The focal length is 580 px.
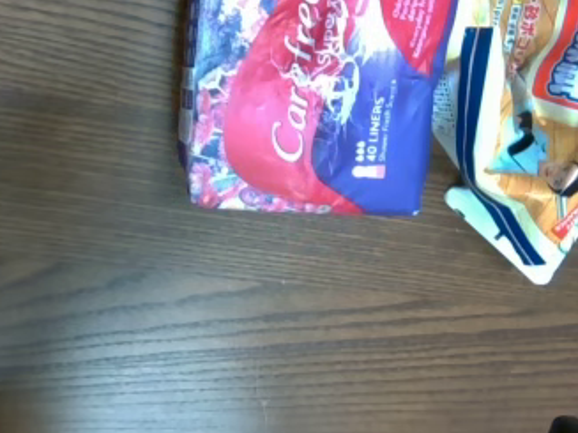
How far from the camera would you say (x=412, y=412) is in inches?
15.34

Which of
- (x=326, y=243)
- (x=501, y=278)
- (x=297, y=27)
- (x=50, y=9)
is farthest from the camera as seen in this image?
(x=501, y=278)

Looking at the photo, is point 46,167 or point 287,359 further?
point 287,359

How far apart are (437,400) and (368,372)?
5.6 cm

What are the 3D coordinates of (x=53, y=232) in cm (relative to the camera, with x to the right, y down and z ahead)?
(-13.1, 0.9, 30.7)

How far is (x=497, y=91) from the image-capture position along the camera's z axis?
0.27 metres

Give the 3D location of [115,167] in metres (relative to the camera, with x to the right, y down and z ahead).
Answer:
(-0.095, -0.027, 0.307)

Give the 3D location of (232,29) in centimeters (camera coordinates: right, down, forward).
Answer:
(-2.5, -8.0, 25.0)

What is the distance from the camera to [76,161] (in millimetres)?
301

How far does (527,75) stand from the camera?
0.993ft

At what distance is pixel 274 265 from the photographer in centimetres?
34.2

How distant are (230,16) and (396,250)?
177 millimetres

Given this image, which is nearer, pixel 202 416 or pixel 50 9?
pixel 50 9

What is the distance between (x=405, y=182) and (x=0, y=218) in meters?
0.21

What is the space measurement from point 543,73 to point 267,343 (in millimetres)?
209

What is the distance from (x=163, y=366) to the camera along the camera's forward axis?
34.1 centimetres

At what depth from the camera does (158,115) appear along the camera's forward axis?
0.30 metres

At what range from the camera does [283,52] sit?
25.4 centimetres

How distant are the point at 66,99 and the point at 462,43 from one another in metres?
0.20

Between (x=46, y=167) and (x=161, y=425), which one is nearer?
(x=46, y=167)

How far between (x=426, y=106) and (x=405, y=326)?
0.16 metres

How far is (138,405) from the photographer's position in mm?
344

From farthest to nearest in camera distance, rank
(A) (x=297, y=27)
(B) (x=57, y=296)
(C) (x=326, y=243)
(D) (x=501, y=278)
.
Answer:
1. (D) (x=501, y=278)
2. (C) (x=326, y=243)
3. (B) (x=57, y=296)
4. (A) (x=297, y=27)
